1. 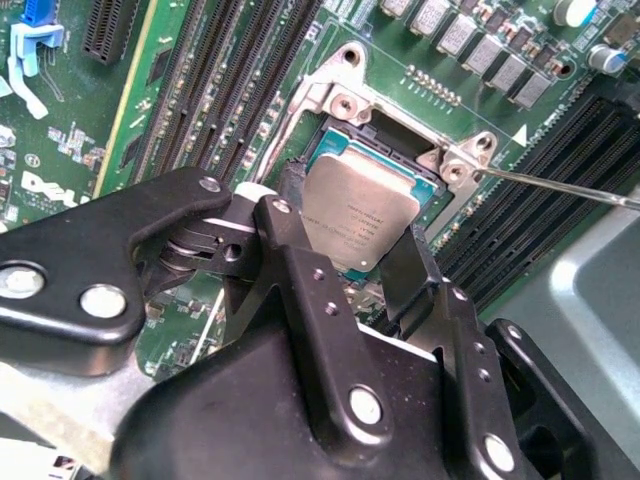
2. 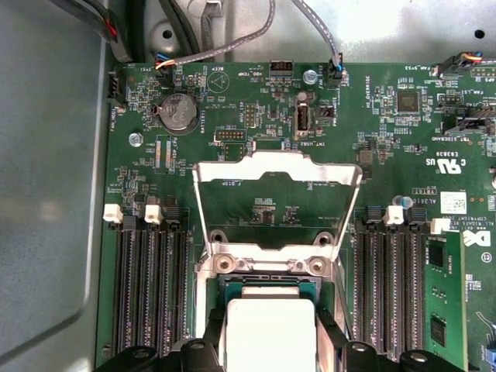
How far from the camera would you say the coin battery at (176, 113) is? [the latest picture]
6 in
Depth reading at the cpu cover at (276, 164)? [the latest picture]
4 in
